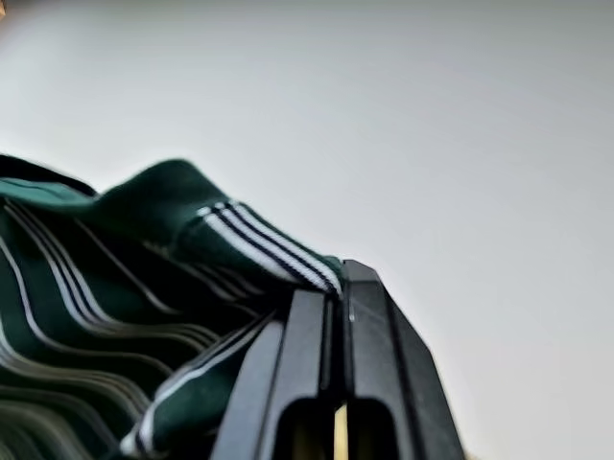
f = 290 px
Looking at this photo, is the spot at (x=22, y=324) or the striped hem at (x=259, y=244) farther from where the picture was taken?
The spot at (x=22, y=324), it's more distant.
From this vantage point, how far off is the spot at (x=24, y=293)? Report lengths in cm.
Roughly 11.9 centimetres from the viewpoint.
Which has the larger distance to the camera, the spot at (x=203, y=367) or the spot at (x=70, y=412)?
The spot at (x=70, y=412), it's more distant.
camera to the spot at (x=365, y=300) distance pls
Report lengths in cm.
Estimated at 7.0 centimetres.
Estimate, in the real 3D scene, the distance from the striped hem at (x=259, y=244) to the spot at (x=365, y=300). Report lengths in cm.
That's roughly 2.9 centimetres.
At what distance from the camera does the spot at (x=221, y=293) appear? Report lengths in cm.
That's 8.8 centimetres.
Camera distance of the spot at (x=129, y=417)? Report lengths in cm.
Looks like 12.2 centimetres.
